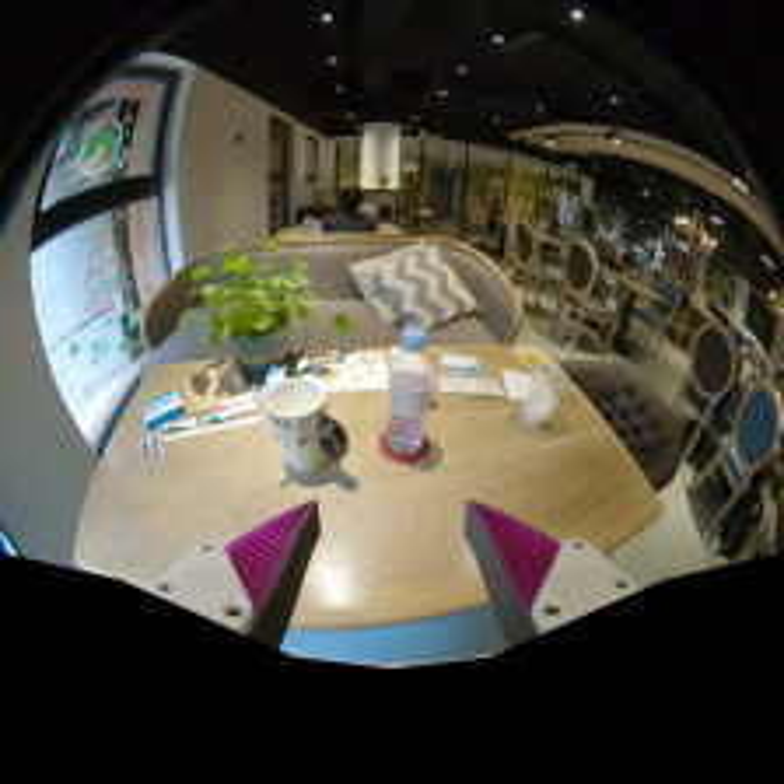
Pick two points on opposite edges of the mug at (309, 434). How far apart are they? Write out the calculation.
Real size ≈ 13.6 cm
Opposite edges: (286, 384), (323, 464)
Size in pixels = √((323 − 286)² + (464 − 384)²) = 88 px
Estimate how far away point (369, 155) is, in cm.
402.2
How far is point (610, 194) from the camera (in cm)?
427.0
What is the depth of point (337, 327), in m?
0.703
